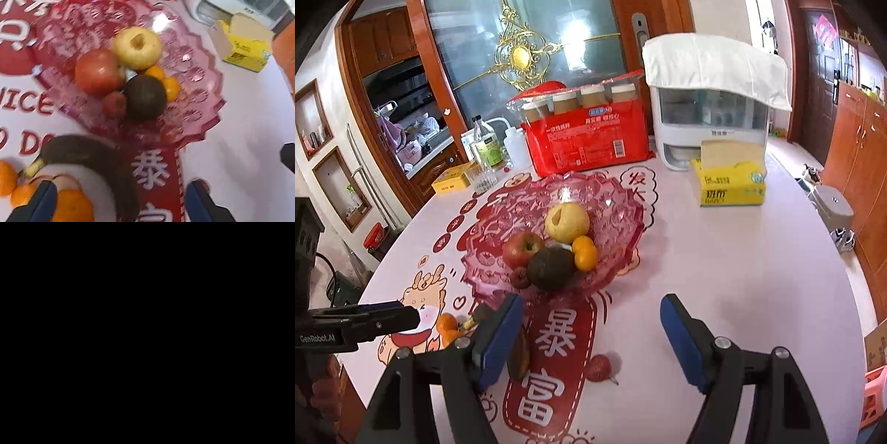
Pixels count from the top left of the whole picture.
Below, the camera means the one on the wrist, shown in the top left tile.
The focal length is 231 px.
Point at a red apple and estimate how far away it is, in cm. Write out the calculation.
Position in the image: (96, 72)
Endpoints: (75, 82), (119, 64)
Span in the image = √((119 − 75)² + (82 − 64)²) = 48 px
Physical span ≈ 5.8 cm
Distance = focal length × physical span / span in the image = 231 × 5.8 / 48 = 27.9 cm
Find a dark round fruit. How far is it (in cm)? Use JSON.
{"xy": [144, 99], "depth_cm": 26.5}
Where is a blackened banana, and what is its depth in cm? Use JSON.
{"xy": [97, 162], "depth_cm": 24.9}
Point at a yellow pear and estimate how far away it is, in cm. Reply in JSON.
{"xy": [137, 48], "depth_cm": 31.3}
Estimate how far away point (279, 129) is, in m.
0.434
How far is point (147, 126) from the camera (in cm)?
27.7
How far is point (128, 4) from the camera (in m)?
0.348
